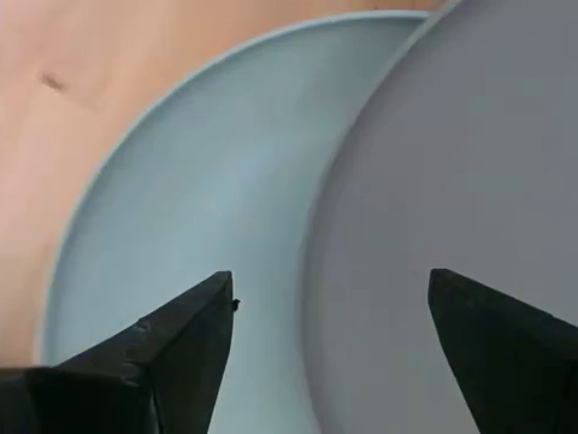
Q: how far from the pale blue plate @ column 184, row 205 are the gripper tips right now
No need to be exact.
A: roughly 10 centimeters
